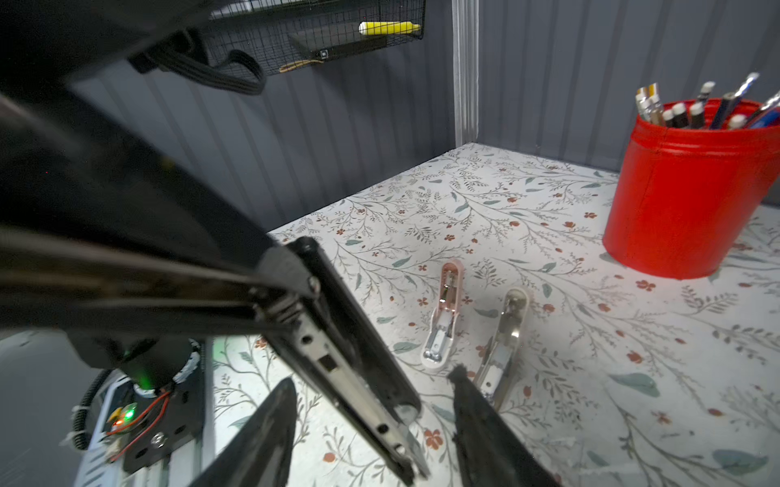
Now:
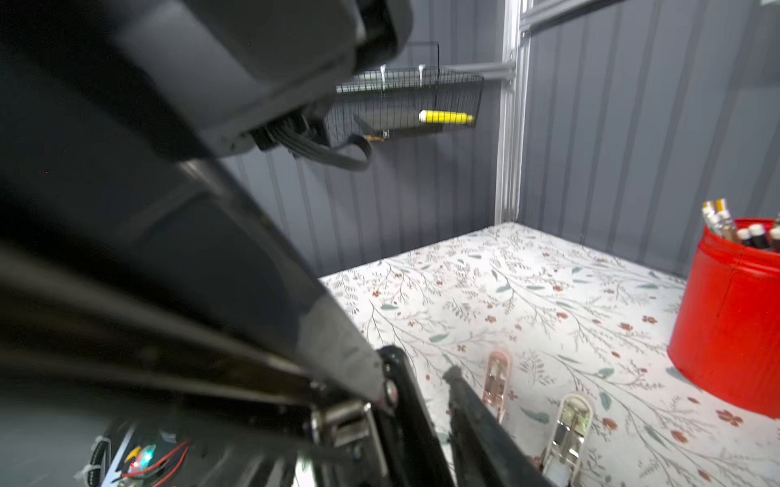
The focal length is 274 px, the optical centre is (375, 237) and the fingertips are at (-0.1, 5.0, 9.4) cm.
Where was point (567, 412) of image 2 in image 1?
[508, 304]
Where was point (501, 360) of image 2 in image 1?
[452, 270]
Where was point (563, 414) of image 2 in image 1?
[506, 305]
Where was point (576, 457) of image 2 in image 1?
[516, 338]
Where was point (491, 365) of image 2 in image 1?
[445, 276]
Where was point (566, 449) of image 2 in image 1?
[509, 334]
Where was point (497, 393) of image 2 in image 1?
[452, 299]
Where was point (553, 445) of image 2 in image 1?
[498, 333]
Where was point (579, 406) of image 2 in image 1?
[518, 296]
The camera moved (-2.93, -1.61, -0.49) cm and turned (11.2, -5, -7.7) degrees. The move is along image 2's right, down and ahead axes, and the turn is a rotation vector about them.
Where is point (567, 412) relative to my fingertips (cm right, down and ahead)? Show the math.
In image 1: (508, 304)
Lens distortion: small
With the camera's turn undone = (508, 304) rotated by (-11.2, 5, 7.7) degrees = (536, 391)
Disparity in x = 536 − 567 = -31 px
Pixels from centre = 536 − 375 = 161 px
Depth = (focal length × move right − pixels from centre × move ahead) / disparity = (274 × (-2.93) − 161 × (-0.49)) / (-31) = (-802.82 − (-78.89)) / (-31) = -723.93 / (-31) = 23.4 cm
Right of the camera ≈ 16.5 cm
Down from the camera ≈ 14.1 cm
Offset = (right, down, depth) − fingertips = (16.5, 14.1, 23.4) − (-0.1, 5.0, 9.4) = (16.6, 9.1, 14.0) cm
Is that point where the fingertips would close? no
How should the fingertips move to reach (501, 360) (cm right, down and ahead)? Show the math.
In image 1: (452, 270)
Lens distortion: small
With the camera's turn undone = (452, 270) rotated by (-11.2, 5, 7.7) degrees = (474, 341)
Disparity in x = 474 − 501 = -27 px
Pixels from centre = 474 − 375 = 99 px
Depth = (focal length × move right − pixels from centre × move ahead) / disparity = (274 × (-2.93) − 99 × (-0.49)) / (-27) = (-802.82 − (-48.51)) / (-27) = -754.31 / (-27) = 27.9 cm
Right of the camera ≈ 12.9 cm
Down from the camera ≈ 11.8 cm
Offset = (right, down, depth) − fingertips = (12.9, 11.8, 27.9) − (-0.1, 5.0, 9.4) = (13.0, 6.8, 18.5) cm
Is that point where the fingertips would close? no
